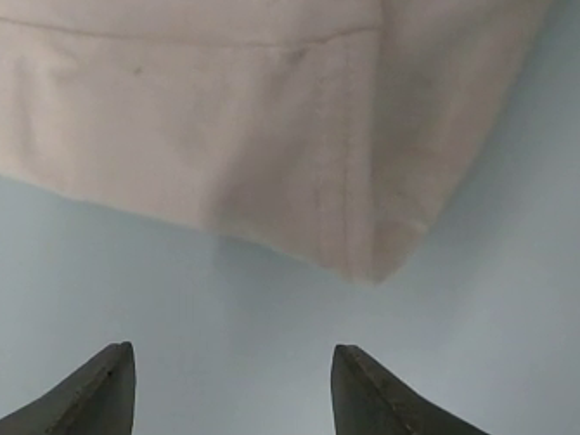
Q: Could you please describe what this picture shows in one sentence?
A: A pinkish-beige piece of fabric with visible stitching lies on a plain bluish-grey surface, with two dark gripper fingers at the bottom edge of the view.
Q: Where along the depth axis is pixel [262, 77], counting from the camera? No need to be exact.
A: 17 cm
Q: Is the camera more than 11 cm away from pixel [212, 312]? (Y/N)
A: Y
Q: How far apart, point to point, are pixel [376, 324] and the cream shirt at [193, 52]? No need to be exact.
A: 9 cm
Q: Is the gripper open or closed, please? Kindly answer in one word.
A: Open
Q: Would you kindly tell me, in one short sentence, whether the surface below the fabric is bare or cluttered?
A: The visible part of the surface is bare.
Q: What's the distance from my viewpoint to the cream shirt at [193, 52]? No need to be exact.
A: 17 cm
